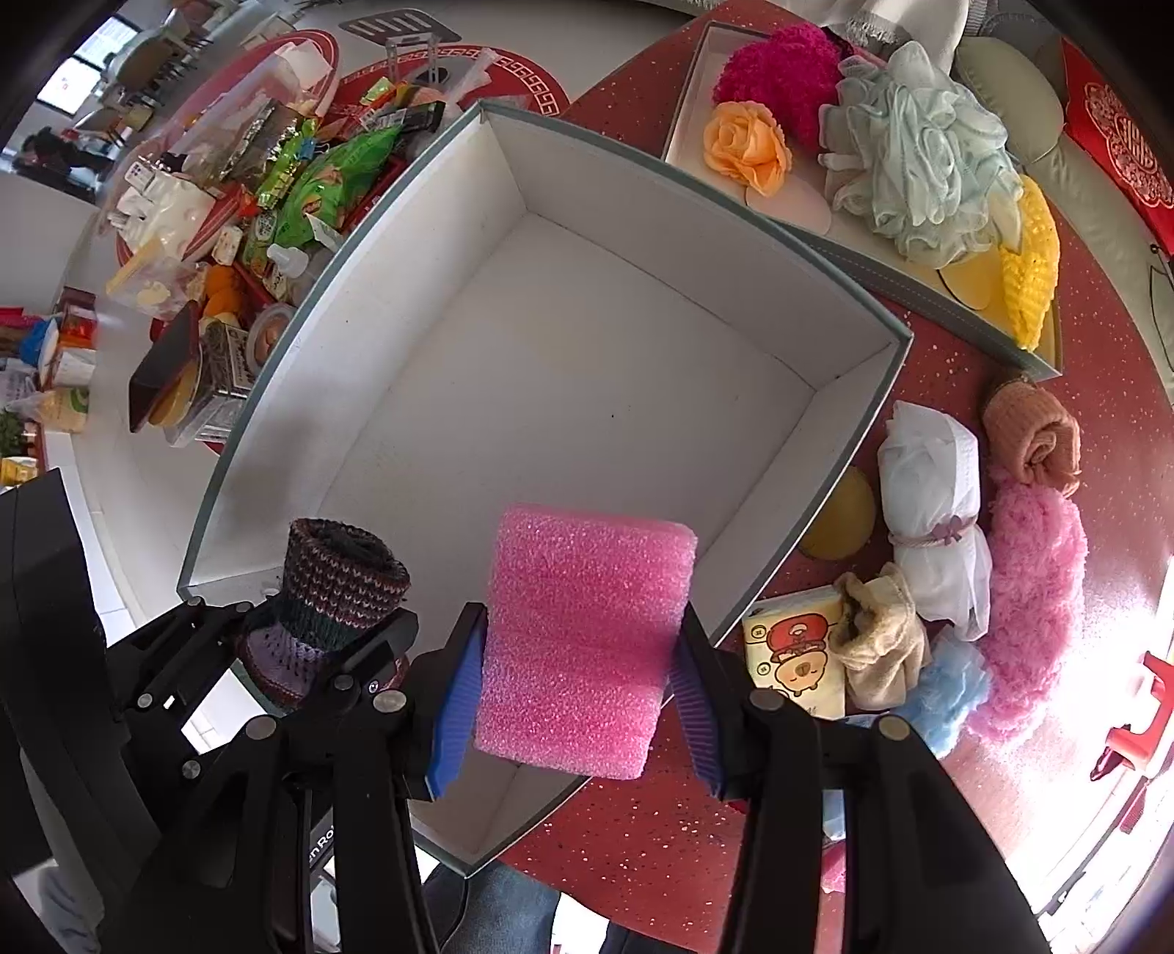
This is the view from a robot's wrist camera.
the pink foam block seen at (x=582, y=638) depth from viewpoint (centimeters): 10.6
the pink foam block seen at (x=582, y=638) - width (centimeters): 4.6
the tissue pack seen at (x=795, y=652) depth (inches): 7.7
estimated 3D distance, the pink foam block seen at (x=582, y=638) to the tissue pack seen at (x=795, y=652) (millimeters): 146
